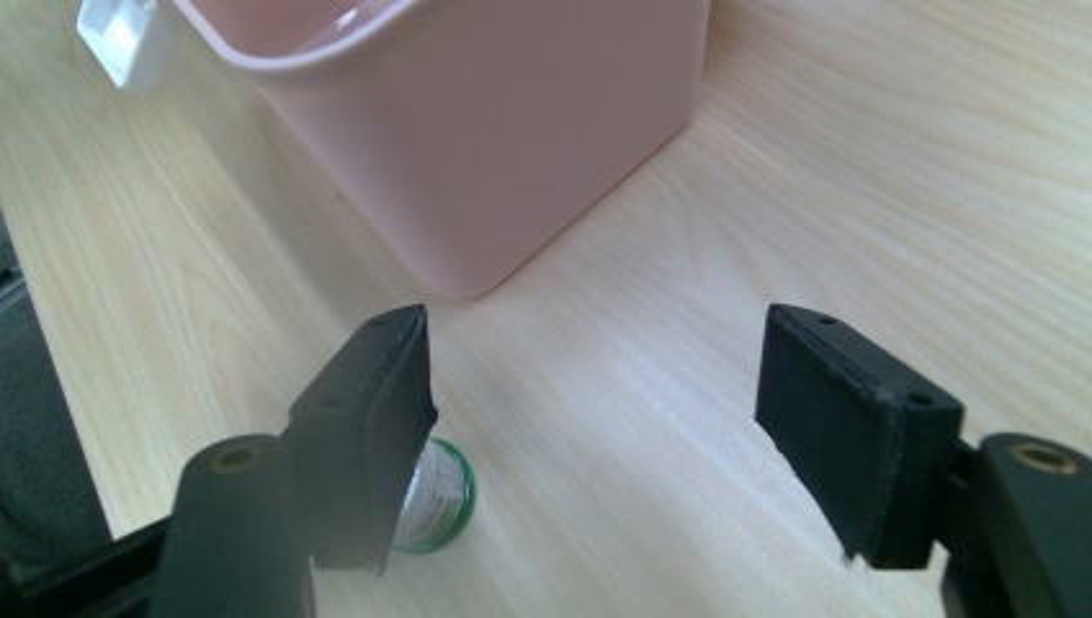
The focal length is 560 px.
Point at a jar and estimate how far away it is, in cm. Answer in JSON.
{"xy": [439, 495], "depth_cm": 17.2}
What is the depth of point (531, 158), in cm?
18.6
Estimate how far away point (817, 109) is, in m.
0.24
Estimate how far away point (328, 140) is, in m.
0.14
